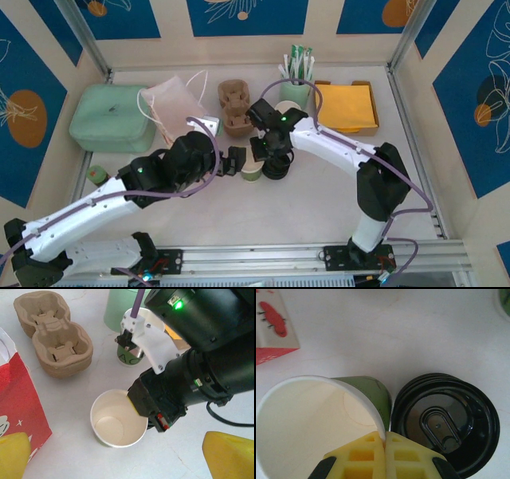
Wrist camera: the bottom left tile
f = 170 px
Prompt: What is the fingertip distance to the moulded cardboard carrier at pixel column 53, row 335? I need it in metres.
Response: 0.317 m.

